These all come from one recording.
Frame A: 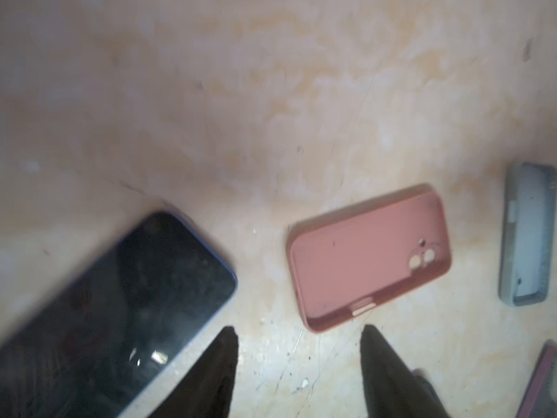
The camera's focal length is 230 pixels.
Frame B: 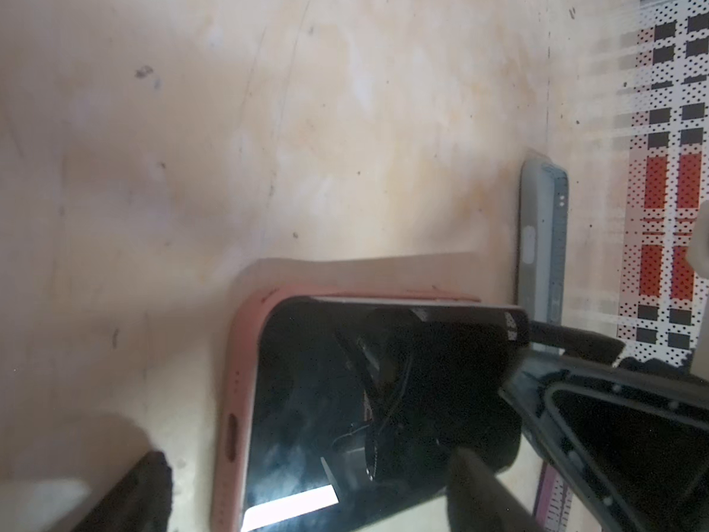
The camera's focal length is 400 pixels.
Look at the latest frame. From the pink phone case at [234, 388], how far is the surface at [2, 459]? 50 mm
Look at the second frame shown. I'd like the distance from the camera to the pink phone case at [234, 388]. 105 mm
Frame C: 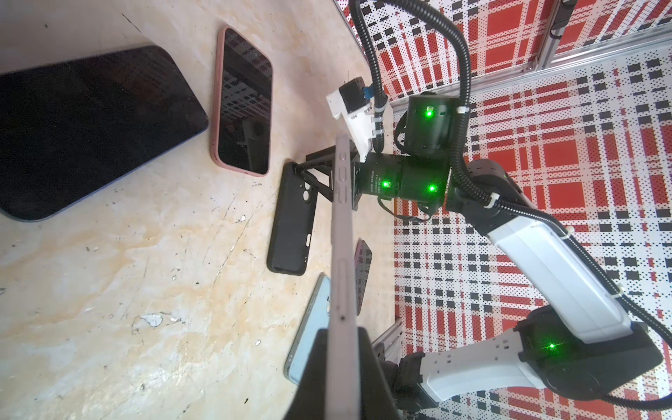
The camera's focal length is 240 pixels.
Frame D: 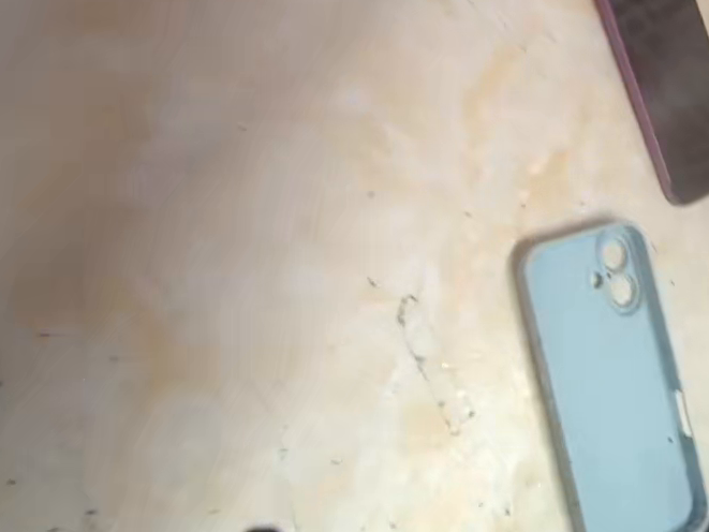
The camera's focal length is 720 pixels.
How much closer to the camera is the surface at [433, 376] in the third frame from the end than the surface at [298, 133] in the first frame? 23 mm
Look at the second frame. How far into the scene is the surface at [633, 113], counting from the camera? 611 mm
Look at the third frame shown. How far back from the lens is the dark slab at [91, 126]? 162 mm
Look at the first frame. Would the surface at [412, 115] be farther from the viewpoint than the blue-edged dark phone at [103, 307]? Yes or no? yes
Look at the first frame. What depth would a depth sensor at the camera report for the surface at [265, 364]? 179 mm
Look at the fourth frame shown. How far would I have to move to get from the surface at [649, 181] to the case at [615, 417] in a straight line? 118 mm
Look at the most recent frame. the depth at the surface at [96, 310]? 289 mm
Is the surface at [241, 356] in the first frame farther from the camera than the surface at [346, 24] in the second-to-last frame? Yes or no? no
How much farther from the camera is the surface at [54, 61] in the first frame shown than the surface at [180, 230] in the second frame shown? 49 mm
